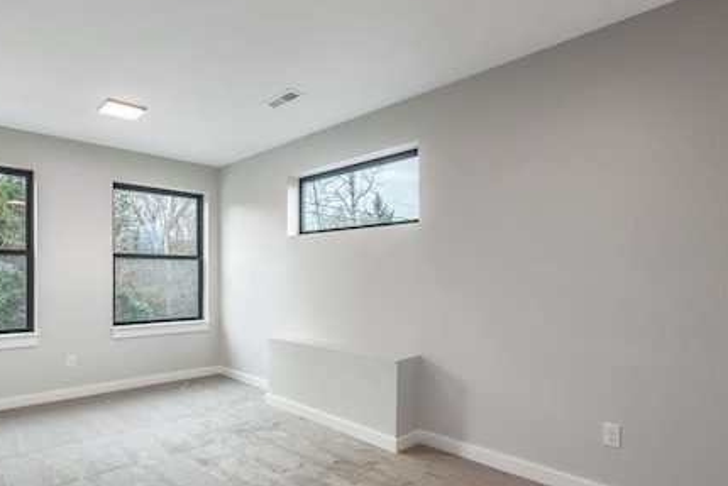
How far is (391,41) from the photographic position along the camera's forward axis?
265 cm

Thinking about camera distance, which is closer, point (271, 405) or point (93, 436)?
point (93, 436)

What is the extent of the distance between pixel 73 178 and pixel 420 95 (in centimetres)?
330

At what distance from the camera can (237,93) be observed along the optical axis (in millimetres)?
3252

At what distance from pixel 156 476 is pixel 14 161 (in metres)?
3.10

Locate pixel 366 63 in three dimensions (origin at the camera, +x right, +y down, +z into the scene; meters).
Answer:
(-0.01, -1.09, 2.89)

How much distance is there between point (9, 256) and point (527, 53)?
4.39m

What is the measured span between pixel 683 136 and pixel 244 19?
7.31 feet

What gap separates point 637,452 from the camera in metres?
2.34

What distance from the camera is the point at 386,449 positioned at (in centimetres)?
302

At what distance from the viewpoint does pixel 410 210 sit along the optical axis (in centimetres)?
348

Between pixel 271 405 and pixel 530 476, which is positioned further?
pixel 271 405

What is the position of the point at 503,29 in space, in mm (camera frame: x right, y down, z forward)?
(725, -1121, 2587)

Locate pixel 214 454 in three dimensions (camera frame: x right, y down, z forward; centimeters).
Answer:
(-101, 142, 281)

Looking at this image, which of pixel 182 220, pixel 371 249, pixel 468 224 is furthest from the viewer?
pixel 182 220

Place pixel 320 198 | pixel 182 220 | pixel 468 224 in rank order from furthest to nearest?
1. pixel 182 220
2. pixel 320 198
3. pixel 468 224

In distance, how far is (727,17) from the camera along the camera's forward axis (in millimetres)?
2279

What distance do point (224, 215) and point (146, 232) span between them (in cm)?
88

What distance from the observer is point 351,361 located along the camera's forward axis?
3.34m

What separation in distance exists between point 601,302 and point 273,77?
240 cm

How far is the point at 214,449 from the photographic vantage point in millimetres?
2896

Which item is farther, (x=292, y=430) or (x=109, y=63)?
(x=292, y=430)

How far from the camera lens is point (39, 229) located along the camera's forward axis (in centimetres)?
390
